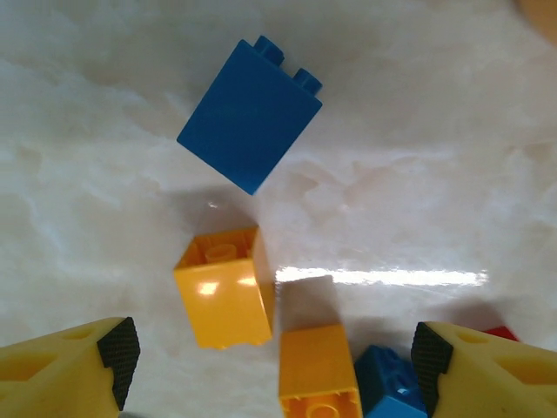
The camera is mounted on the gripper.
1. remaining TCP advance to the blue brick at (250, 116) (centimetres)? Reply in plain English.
Counting only the direction the gripper points, the blue brick at (250, 116) is ahead of the jaw tips by 4.2 centimetres.
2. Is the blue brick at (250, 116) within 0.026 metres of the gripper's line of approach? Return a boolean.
False
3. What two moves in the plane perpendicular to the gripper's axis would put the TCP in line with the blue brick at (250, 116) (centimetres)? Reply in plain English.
The alignment correction needed for the blue brick at (250, 116) in the gripper's own frame is 0.8 centimetres to the left and 5.1 centimetres up.
